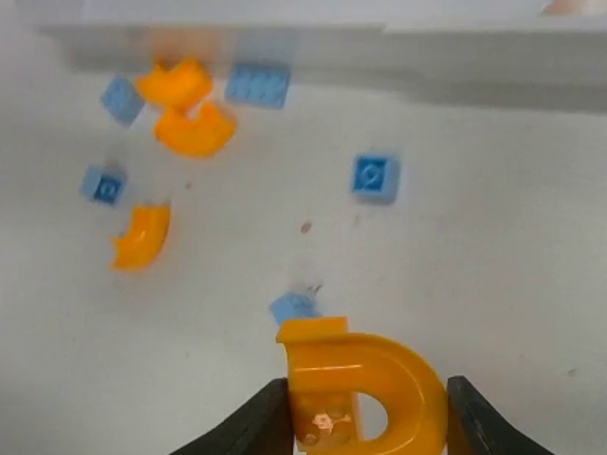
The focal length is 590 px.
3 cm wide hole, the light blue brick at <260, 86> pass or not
Yes.

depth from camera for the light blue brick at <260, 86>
Approximately 25.6 cm.

